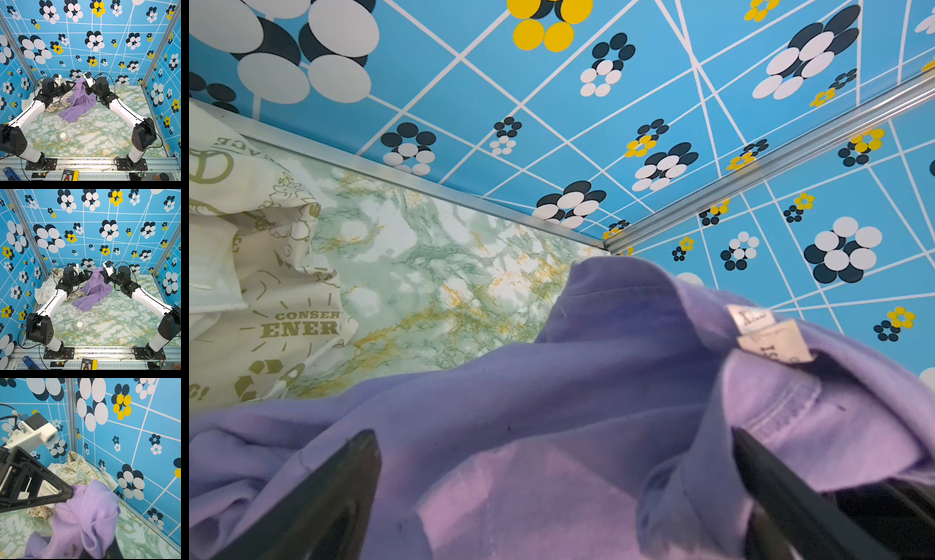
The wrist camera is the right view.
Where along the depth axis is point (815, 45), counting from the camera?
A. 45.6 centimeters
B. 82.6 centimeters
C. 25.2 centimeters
A. 45.6 centimeters
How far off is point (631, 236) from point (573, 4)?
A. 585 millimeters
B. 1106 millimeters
A. 585 millimeters
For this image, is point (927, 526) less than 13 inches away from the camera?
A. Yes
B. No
A. Yes
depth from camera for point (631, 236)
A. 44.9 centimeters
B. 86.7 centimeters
B. 86.7 centimeters
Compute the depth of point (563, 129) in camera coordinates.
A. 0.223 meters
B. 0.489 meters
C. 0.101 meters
B. 0.489 meters
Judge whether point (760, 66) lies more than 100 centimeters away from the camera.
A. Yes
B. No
B. No
